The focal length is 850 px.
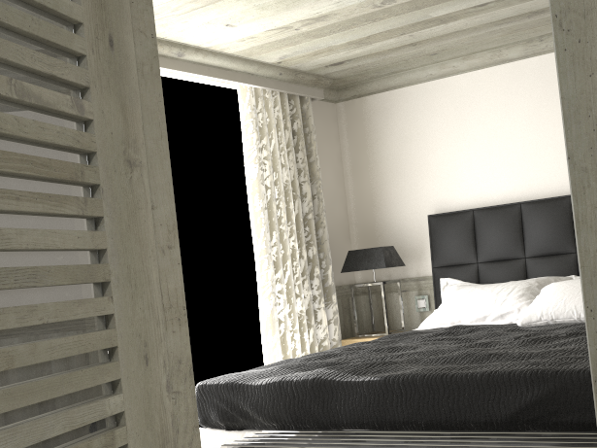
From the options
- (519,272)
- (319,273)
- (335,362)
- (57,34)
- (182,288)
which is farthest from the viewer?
(319,273)

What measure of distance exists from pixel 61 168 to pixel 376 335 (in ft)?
16.7

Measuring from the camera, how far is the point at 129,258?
6.10ft

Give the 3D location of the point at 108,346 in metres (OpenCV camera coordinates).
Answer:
(-0.37, 0.24, 1.74)

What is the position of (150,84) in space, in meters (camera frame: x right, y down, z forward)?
(-0.34, -0.32, 2.06)

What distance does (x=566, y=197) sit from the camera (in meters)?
5.96

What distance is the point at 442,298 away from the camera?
6443 millimetres

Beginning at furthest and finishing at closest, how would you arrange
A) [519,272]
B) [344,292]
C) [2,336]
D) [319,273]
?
[344,292] → [319,273] → [519,272] → [2,336]

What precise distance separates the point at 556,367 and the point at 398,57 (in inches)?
141

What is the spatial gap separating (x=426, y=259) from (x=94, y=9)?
520 centimetres

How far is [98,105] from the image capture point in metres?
1.82

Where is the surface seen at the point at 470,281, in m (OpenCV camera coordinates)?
(1.31, 0.44, 6.39)

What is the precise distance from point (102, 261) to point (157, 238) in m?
0.25

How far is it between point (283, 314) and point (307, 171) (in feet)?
3.75

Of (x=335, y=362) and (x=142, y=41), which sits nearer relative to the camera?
(x=142, y=41)

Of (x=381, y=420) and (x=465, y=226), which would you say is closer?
(x=381, y=420)

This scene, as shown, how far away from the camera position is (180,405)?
2.00m

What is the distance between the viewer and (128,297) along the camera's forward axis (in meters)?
1.83

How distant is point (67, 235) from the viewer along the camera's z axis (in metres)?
1.66

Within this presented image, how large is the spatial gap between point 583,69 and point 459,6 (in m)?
4.27

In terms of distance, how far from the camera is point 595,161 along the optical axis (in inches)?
42.7

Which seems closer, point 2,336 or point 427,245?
point 2,336

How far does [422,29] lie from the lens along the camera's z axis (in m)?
5.62
